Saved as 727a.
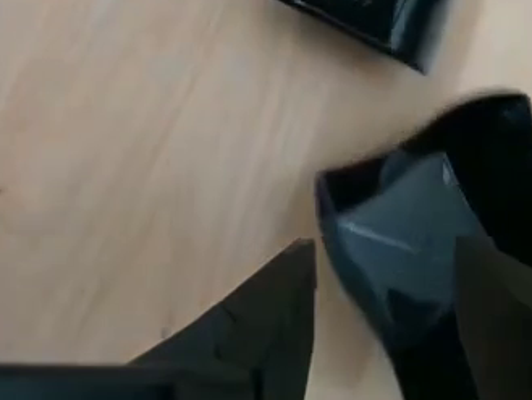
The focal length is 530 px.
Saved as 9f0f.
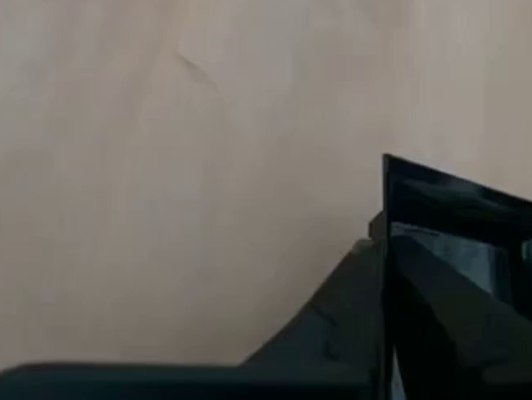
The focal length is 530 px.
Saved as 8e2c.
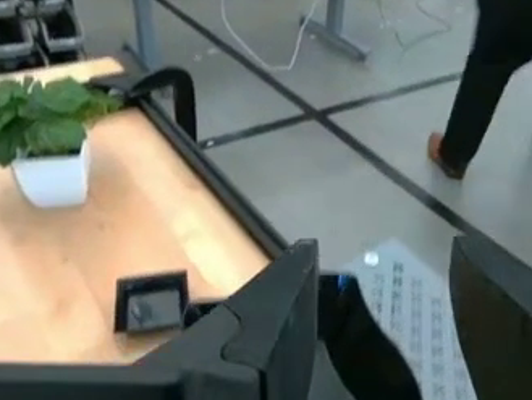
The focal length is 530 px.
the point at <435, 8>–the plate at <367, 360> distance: 4.13 meters
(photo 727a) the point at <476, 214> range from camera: 0.19 meters
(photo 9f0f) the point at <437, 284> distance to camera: 0.08 meters
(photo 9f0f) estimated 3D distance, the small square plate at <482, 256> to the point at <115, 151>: 0.09 meters
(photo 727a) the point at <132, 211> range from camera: 0.17 meters
